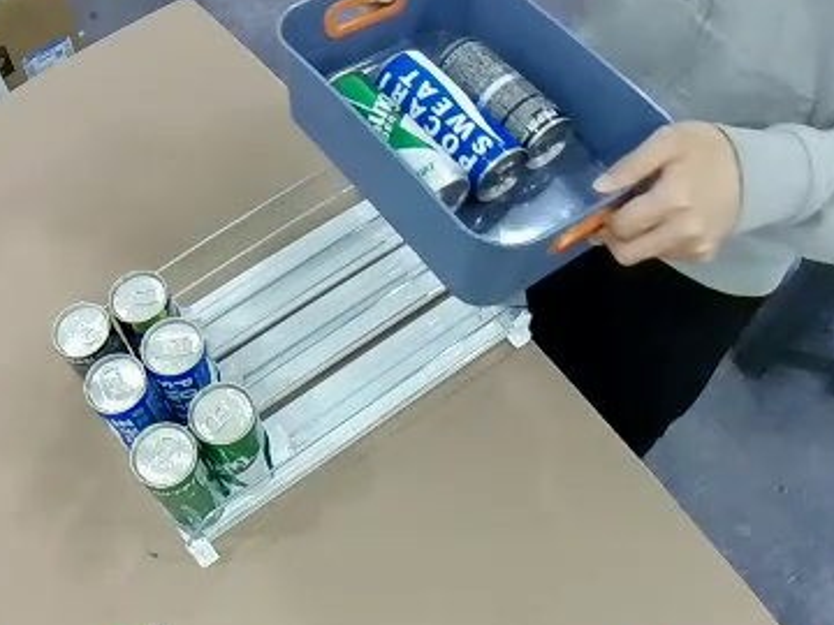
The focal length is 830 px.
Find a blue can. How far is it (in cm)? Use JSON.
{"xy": [413, 82], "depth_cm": 59.9}
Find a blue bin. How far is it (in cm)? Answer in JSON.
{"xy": [489, 251], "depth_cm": 51.3}
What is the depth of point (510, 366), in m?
0.79
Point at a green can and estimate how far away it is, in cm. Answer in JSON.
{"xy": [165, 459], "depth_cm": 61.0}
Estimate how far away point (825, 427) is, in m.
1.75
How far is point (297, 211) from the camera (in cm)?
86.1
